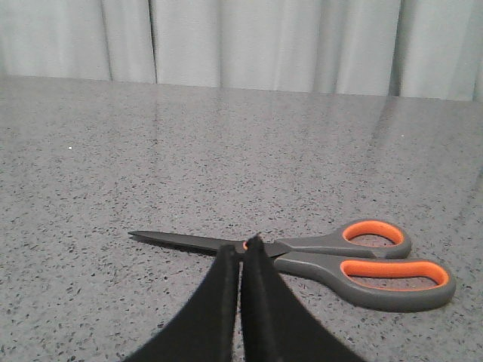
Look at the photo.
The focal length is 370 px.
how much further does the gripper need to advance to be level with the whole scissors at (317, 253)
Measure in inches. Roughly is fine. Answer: 4 in.
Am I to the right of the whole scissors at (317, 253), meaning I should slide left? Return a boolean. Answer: False
